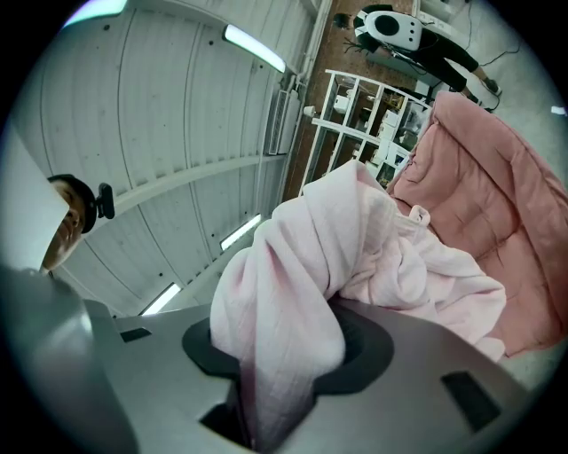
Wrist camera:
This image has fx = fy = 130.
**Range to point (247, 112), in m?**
1.977 metres.

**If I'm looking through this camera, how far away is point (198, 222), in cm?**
225.4 centimetres.

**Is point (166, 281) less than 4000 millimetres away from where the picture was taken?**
Yes.

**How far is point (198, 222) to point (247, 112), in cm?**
225.1 centimetres.

